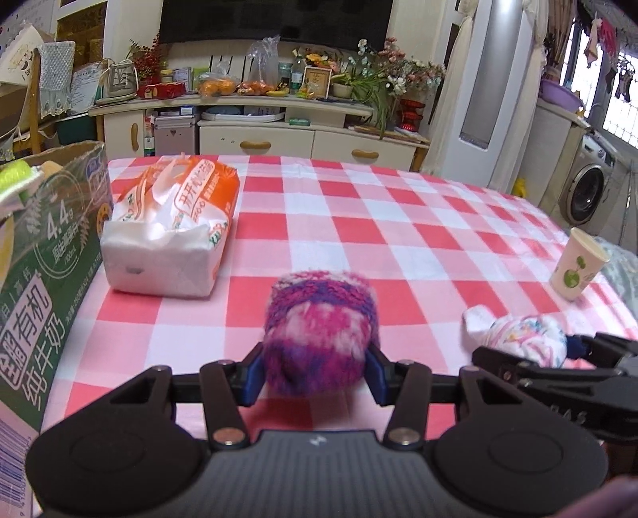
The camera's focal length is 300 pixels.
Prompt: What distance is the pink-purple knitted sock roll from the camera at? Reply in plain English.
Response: Seen from the camera, the pink-purple knitted sock roll lies at a depth of 12.5 cm.

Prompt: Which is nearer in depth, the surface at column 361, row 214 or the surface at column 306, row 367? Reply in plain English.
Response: Of the surface at column 361, row 214 and the surface at column 306, row 367, the one in front from the camera's view is the surface at column 306, row 367.

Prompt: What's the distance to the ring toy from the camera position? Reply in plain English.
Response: The camera can't see the ring toy from here.

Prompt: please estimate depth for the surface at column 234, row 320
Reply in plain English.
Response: The distance from the camera to the surface at column 234, row 320 is 19.9 cm.

